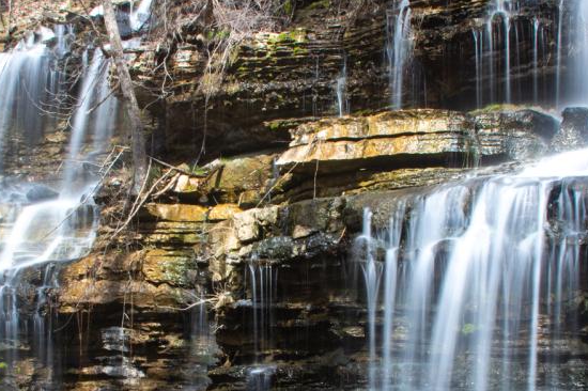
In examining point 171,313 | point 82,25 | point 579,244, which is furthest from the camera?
point 82,25

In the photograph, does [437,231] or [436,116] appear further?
[436,116]

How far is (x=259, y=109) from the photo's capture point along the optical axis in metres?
13.1

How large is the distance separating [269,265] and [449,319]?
215cm

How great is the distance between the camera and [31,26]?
61.0 ft

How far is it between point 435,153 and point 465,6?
9.90ft

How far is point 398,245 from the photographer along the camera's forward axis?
28.9ft

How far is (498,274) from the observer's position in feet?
26.9

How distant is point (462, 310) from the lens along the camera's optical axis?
827 centimetres

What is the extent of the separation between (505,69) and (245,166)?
4.42 m

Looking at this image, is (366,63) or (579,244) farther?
(366,63)

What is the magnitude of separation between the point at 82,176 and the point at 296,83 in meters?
5.17

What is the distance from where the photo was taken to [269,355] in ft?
29.4

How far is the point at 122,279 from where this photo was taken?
9738mm

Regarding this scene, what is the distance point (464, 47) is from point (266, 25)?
3538 millimetres

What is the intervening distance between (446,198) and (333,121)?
3.25 m

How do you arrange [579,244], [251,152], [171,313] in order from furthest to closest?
[251,152]
[171,313]
[579,244]

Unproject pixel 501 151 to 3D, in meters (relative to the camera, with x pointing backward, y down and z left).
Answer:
(-11.14, -0.61, -2.95)

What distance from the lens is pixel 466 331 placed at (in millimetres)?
8176

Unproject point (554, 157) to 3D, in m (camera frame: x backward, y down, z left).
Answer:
(-10.85, -0.50, -3.60)

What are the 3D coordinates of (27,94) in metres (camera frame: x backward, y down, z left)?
(-16.19, -2.09, 5.60)

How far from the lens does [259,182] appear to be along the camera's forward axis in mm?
11974

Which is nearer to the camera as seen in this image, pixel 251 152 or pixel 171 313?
pixel 171 313
